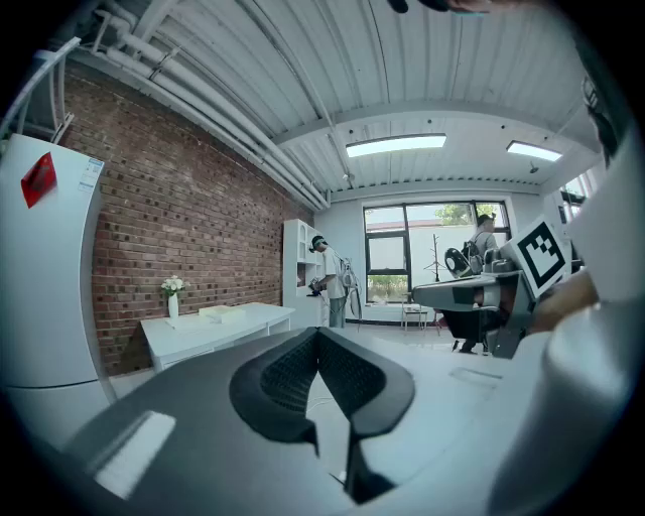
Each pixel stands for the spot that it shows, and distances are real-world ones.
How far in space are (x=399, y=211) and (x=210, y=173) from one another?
3.476 m

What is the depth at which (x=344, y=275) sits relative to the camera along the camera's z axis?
5.982 ft

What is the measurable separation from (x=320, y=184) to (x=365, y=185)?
0.970m

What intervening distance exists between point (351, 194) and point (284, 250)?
1.999 meters

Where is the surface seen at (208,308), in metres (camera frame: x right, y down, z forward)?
(-0.949, 0.459, 1.089)

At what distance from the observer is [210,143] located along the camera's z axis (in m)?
1.152

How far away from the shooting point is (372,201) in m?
3.109

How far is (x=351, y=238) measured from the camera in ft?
10.543

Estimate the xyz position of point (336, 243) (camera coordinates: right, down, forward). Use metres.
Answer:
(0.369, -0.262, 3.303)

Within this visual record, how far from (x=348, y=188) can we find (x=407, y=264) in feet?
6.894

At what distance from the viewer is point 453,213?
266.6 cm

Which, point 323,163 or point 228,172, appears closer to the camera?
point 228,172

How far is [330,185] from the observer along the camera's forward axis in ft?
10.108

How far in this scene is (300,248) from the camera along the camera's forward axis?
2268 mm

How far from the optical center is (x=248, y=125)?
1.125 meters

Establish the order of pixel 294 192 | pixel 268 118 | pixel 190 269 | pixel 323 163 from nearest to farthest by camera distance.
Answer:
pixel 190 269 < pixel 268 118 < pixel 323 163 < pixel 294 192

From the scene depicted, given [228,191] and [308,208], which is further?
[308,208]

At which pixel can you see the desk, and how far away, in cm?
(218, 328), 86.3 cm
